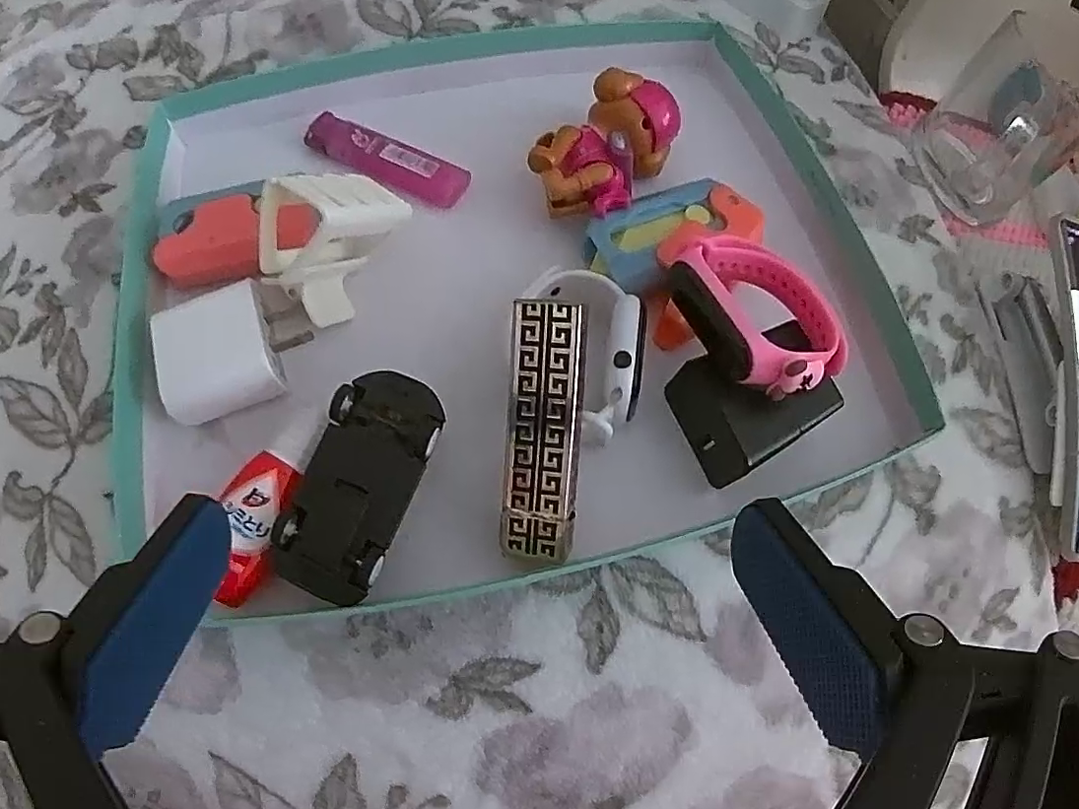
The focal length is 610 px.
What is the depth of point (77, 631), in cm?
6.2
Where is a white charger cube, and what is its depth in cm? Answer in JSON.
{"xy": [215, 365], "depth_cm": 19.4}
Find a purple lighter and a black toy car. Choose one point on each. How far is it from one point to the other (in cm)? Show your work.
Purple lighter: pixel (387, 158), depth ≈ 25.4 cm
Black toy car: pixel (363, 481), depth ≈ 17.8 cm
Offset across the image ≈ 11.9 cm
Depth offset = 25.4 - 17.8 = 7.6 cm
Straight-line distance = √(offset across the image² + depth offset²) = √(11.9² + 7.6²) = 14.1 cm
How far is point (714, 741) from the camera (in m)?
0.16
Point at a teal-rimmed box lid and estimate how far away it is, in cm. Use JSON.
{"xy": [446, 47], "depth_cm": 26.9}
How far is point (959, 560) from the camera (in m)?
0.18
